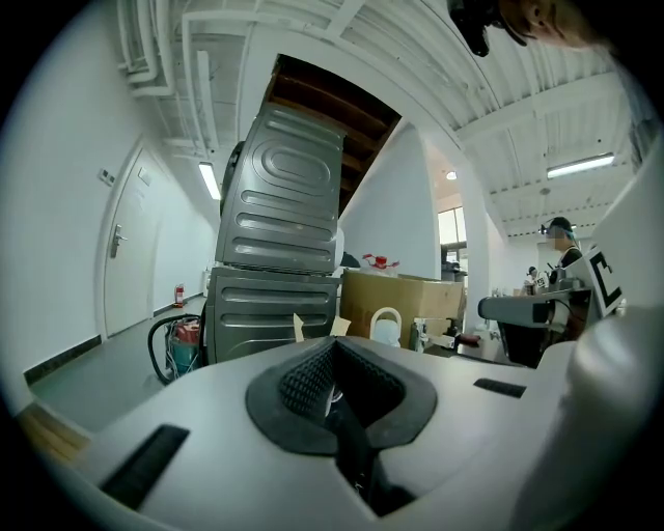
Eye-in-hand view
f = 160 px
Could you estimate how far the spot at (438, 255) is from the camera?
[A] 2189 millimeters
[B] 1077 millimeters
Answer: B
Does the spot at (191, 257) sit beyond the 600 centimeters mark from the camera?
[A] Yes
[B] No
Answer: B
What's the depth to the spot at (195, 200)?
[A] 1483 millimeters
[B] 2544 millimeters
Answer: B
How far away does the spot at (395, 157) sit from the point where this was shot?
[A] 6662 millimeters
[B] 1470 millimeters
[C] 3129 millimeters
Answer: B
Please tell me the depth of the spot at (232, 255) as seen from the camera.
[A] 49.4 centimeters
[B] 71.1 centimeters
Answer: A
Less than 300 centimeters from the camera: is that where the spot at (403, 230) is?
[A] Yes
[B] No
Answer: A
